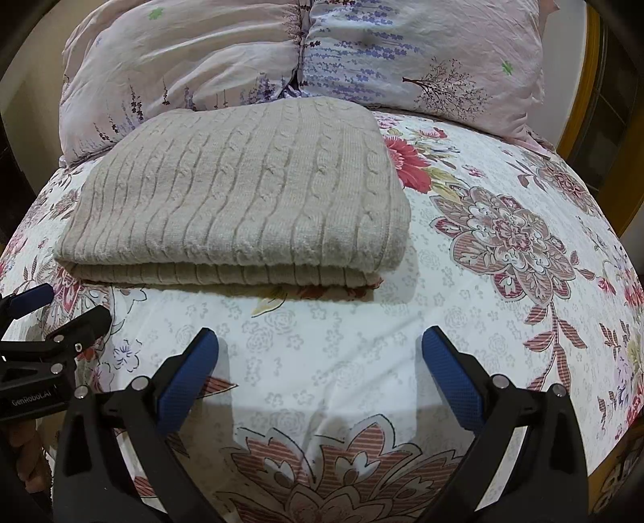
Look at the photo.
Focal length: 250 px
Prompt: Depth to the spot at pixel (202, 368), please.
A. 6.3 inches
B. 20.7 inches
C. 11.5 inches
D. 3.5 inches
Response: D

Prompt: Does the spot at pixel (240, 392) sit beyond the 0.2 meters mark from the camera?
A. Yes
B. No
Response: B

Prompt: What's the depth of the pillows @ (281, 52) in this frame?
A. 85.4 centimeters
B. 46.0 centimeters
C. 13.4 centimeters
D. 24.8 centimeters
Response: D

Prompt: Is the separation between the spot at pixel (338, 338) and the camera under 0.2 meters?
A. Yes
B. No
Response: A

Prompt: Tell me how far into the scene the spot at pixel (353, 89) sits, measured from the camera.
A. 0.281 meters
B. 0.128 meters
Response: A

